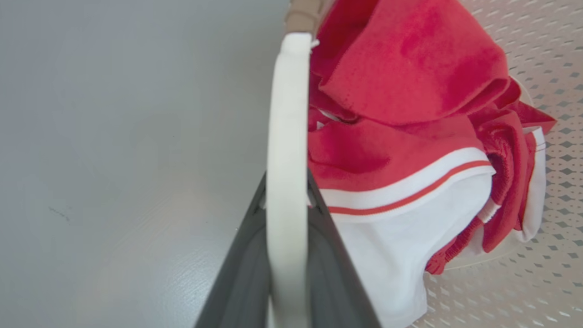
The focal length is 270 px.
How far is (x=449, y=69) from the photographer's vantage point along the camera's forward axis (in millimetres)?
138

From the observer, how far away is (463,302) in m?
0.215

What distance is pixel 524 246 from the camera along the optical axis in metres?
0.239

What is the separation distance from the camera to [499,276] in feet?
0.753

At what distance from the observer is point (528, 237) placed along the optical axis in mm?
238

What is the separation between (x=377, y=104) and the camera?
13.2 cm

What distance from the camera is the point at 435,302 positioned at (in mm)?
216

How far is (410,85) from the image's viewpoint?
13.6cm
